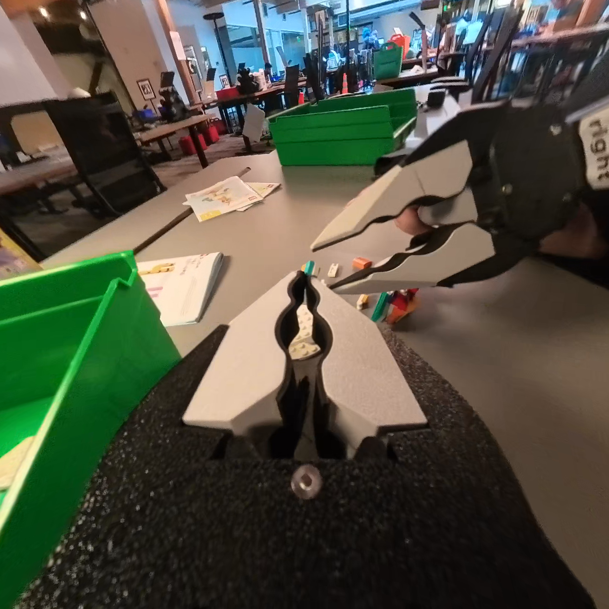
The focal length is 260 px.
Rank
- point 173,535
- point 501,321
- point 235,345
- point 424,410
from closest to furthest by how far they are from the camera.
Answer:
point 173,535 < point 424,410 < point 235,345 < point 501,321

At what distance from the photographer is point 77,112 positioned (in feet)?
4.841

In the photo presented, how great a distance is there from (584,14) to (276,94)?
4.568 meters

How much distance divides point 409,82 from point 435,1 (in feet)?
5.029

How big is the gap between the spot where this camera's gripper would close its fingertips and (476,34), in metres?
5.951

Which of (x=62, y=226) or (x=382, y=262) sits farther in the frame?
(x=62, y=226)

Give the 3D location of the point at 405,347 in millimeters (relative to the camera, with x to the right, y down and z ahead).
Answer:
(34, 15, 87)

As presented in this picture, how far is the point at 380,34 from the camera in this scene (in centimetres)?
470.8

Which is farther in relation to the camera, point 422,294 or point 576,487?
point 422,294

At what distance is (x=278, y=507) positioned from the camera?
46 mm

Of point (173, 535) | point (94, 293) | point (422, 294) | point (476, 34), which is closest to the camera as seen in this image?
point (173, 535)

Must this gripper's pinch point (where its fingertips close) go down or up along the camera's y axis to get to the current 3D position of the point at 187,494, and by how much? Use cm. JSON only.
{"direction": "down", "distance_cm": 5.1}

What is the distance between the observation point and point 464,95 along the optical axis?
8.030 ft

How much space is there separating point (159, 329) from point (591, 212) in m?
0.344

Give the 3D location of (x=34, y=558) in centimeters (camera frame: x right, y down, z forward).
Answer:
(-7.4, 6.9, 7.0)

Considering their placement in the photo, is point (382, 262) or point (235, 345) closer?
point (235, 345)

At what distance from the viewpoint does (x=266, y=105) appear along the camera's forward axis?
4.233 m

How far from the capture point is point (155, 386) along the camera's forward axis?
0.240 ft

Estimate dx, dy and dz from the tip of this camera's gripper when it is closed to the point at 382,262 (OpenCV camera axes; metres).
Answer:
(0.079, -0.027, 0.107)

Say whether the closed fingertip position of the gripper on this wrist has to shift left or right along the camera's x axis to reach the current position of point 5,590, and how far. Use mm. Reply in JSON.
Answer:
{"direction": "left", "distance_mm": 72}

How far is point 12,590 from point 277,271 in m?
0.272

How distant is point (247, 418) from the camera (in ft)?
0.213

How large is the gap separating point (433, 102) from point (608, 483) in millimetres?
1726

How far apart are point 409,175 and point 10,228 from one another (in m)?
2.585

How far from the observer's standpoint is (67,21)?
14.745 ft

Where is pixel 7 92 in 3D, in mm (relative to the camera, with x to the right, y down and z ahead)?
(-5285, -3769, 4542)

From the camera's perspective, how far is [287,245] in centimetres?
34.9
